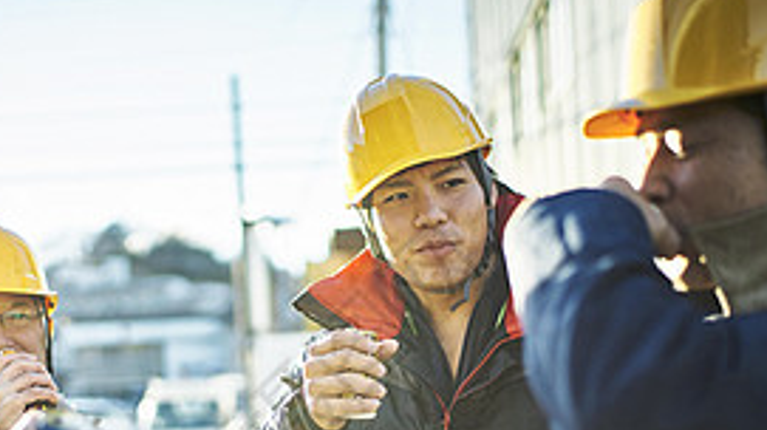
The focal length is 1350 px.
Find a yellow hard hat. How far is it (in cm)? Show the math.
Location: (406, 131)
Edges: (346, 151), (468, 108)
Size in pixels = √((468 - 346)² + (151 - 108)²) = 129 px
True size ≈ 17.8 cm
Distance from the camera = focal length × true size / size in pixels = 1350 × 17.8 / 129 = 186.3 cm
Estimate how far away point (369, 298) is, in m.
1.858
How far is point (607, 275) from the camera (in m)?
1.170
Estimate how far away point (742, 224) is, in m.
1.270
